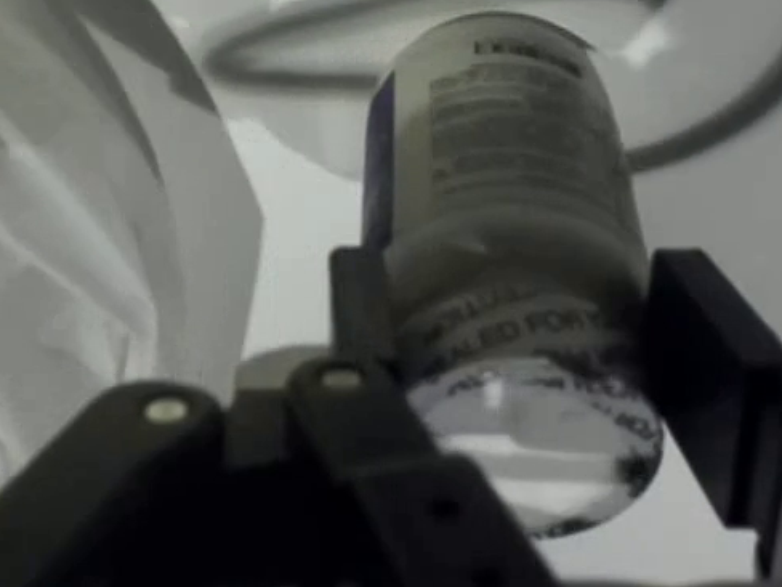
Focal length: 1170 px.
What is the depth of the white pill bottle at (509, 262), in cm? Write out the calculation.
Actual span ≈ 8.8 cm
Edges: (452, 18), (573, 532)
Span in the image = √((573 - 452)² + (532 - 18)²) = 528 px
Distance = focal length · actual span / span in the image = 1170 · 8.8 / 528 = 19.5 cm
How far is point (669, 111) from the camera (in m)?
0.226
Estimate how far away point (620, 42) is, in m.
0.219
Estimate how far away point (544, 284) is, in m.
0.159
